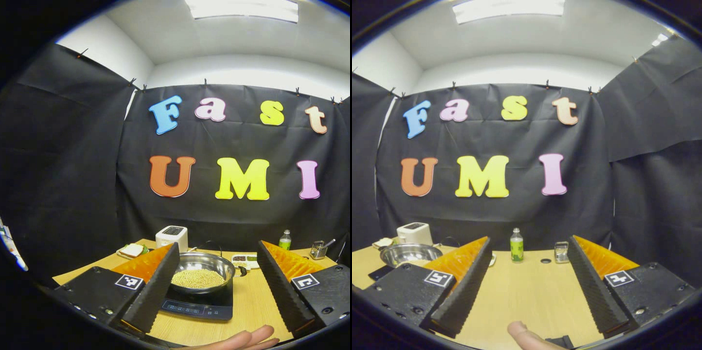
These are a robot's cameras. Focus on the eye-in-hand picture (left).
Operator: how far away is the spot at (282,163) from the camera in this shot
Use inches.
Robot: 32.0 inches
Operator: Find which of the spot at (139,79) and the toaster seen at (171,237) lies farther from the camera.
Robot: the spot at (139,79)
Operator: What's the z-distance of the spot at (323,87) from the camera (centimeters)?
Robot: 76.5 centimeters
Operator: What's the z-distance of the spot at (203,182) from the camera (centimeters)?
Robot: 96.0 centimeters
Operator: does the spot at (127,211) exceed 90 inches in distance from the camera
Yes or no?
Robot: no
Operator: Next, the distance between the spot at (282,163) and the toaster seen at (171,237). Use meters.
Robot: 0.831 meters
